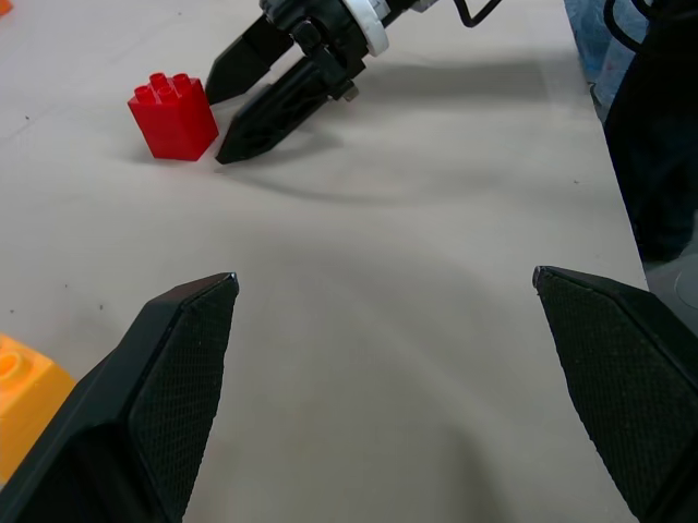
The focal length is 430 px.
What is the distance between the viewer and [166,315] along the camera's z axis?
7.3 centimetres

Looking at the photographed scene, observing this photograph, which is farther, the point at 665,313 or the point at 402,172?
the point at 402,172

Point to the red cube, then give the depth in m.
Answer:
[171, 116], 0.243 m

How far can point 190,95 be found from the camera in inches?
9.74

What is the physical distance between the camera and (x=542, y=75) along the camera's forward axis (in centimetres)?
30.2

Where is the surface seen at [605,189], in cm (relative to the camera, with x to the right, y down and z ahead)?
(13.0, -3.8, 21.6)

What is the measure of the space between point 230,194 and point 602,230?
0.619 feet

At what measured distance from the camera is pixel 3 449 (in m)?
0.122

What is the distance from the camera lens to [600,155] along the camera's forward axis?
0.234 m

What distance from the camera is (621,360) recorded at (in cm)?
7.1

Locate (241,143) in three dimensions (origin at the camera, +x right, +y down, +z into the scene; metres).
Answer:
(-0.061, -0.068, 0.244)

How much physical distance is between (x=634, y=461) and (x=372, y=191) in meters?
0.176

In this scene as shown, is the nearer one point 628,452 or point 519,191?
point 628,452

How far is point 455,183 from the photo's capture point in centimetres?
22.5

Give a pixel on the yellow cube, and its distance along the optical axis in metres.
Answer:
(22, 402), 0.123 metres

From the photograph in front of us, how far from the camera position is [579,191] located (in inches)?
8.49

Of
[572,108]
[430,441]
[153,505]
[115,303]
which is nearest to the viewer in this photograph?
[153,505]

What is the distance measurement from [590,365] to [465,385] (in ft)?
0.241

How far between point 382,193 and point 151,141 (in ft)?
0.485
